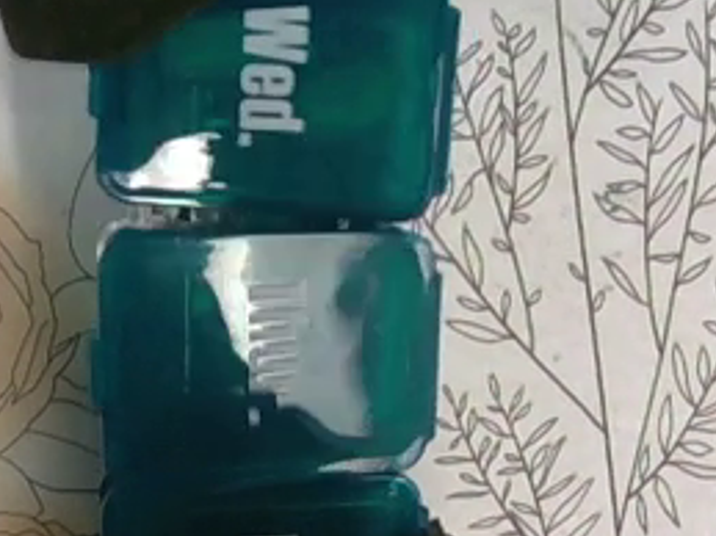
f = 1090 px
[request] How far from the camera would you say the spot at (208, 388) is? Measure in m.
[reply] 0.121 m
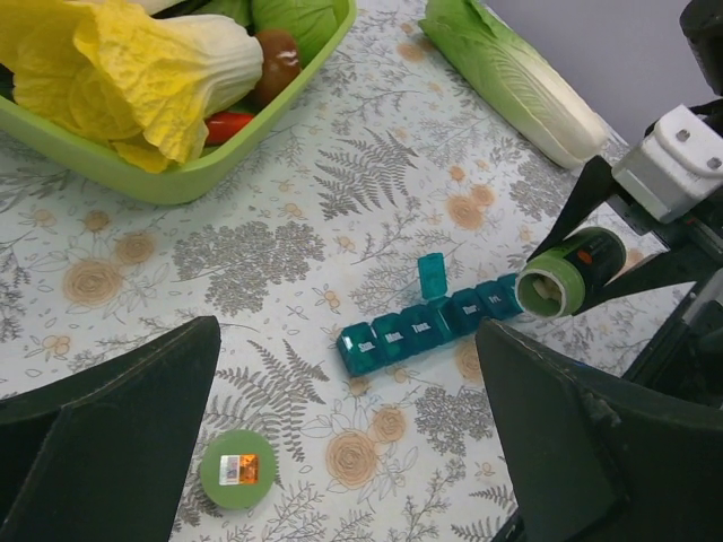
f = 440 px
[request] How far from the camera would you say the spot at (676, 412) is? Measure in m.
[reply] 0.070 m
